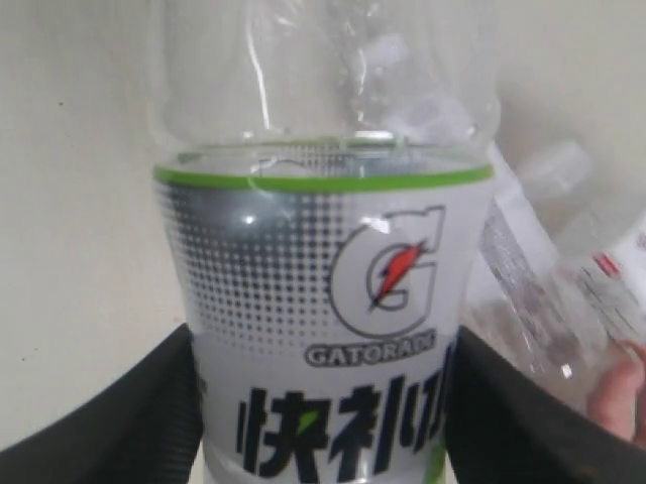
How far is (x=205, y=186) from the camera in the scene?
0.079m

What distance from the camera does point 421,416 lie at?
0.308 feet

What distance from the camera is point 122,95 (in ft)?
0.866

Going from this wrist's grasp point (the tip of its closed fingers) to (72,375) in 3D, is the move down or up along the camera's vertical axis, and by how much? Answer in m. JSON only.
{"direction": "down", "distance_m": 0.041}

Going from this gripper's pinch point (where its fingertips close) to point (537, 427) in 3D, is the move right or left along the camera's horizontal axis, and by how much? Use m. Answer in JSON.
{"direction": "right", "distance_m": 0.031}

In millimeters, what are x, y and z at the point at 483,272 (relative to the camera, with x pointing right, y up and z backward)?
(84, -26, -258)

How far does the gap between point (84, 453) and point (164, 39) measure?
24.1 cm

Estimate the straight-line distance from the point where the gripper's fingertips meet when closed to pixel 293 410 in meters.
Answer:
0.034

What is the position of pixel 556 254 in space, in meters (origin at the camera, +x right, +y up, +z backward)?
(0.128, -0.018, -0.272)

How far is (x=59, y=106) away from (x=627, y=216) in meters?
0.314

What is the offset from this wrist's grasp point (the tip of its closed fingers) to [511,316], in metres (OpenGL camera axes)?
(0.097, -0.015, -0.138)

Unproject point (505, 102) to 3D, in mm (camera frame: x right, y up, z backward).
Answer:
(125, 82, -341)

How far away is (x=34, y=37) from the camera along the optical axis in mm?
254

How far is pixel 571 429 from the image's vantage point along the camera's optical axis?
0.248 ft

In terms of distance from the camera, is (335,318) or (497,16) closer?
(335,318)

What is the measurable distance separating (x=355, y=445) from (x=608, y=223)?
25.6cm

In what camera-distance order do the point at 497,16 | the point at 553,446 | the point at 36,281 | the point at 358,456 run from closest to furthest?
the point at 553,446
the point at 358,456
the point at 36,281
the point at 497,16

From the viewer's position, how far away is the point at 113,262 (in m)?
0.255

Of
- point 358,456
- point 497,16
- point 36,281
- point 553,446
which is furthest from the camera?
point 497,16

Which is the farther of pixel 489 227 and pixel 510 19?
pixel 510 19

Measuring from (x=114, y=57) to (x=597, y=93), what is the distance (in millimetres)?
328

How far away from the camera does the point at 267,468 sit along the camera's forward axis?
0.297 ft

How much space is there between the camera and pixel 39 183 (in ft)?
0.815

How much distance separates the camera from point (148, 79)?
267mm

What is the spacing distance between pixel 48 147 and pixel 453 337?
0.227 meters
